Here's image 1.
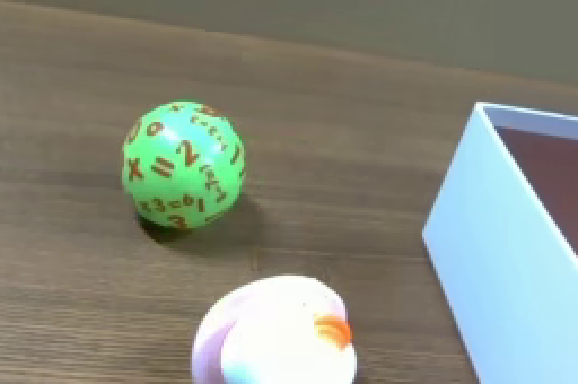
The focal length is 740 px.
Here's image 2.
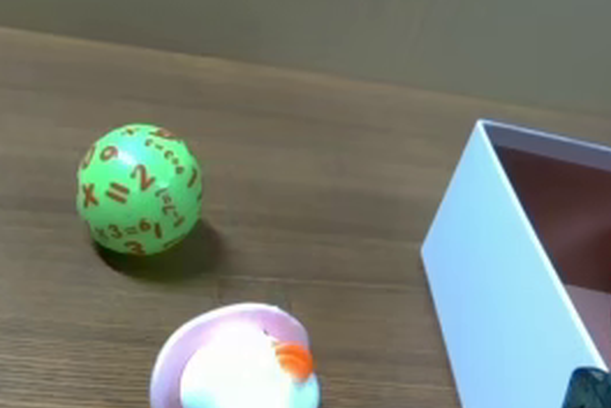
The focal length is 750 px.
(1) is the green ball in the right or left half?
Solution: Left.
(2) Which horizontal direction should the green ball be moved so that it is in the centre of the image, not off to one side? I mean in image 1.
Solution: Right.
